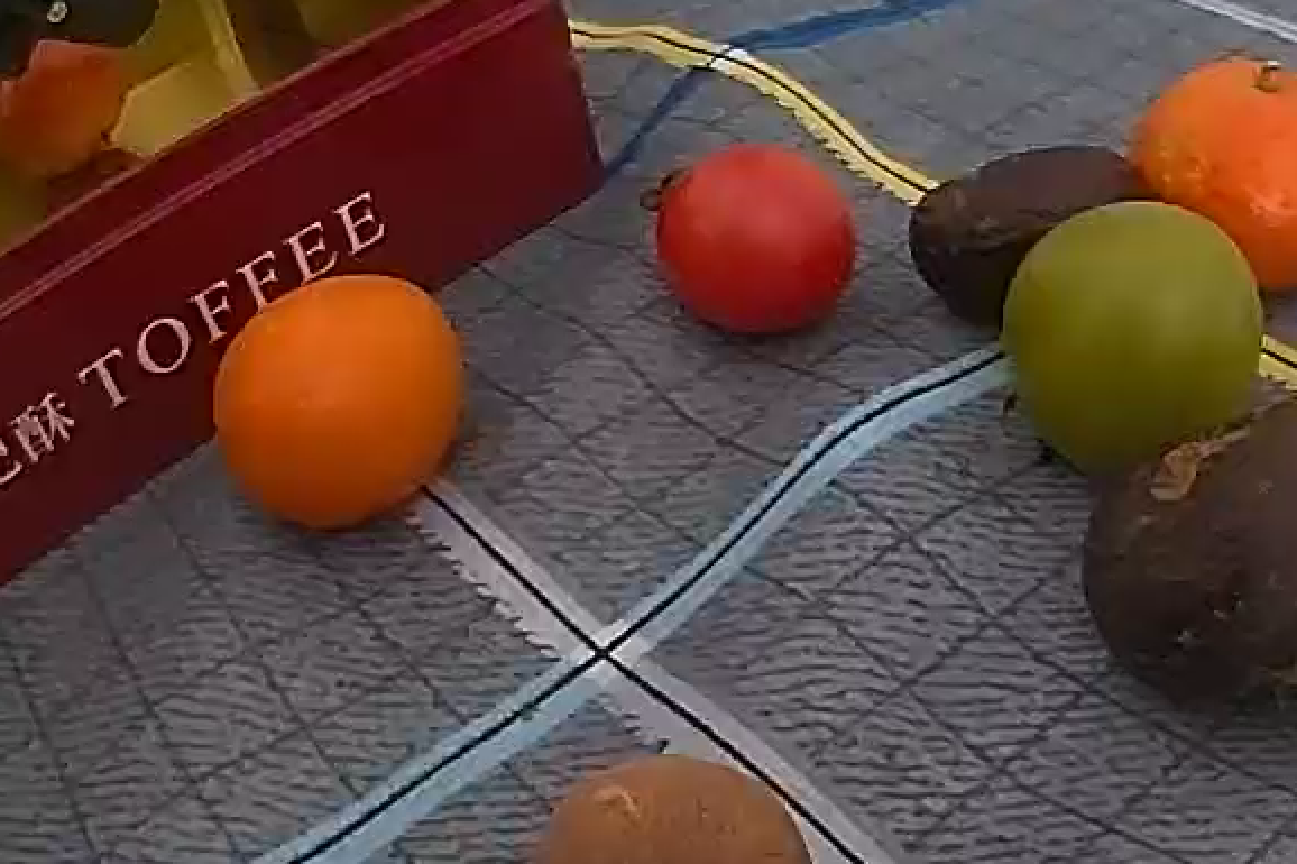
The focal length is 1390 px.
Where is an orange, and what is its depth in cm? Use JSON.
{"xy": [339, 398], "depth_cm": 19.2}
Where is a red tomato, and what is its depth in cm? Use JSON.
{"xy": [755, 236], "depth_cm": 20.9}
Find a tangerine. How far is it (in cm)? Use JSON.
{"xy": [54, 99], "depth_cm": 30.4}
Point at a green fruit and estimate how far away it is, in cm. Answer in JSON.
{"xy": [1132, 337], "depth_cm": 16.6}
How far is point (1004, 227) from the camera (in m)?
0.20
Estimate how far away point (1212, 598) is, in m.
0.14
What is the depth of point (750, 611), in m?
0.18
